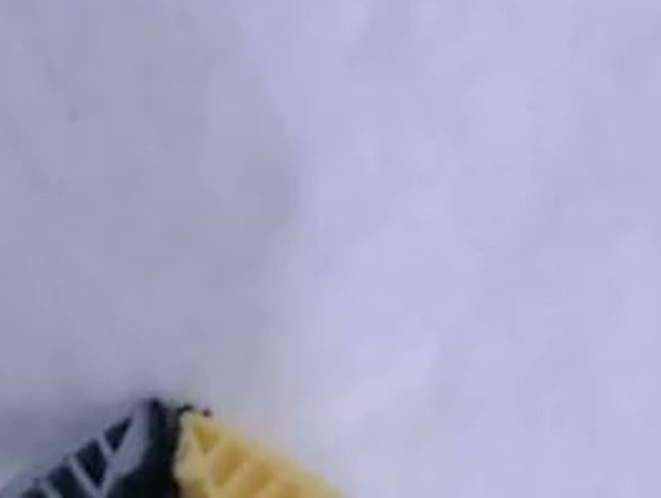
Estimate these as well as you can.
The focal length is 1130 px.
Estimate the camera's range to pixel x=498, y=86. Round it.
12 cm
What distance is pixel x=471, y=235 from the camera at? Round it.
12 cm
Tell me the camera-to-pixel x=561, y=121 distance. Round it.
12 cm
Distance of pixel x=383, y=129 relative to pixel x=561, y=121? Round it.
2 cm
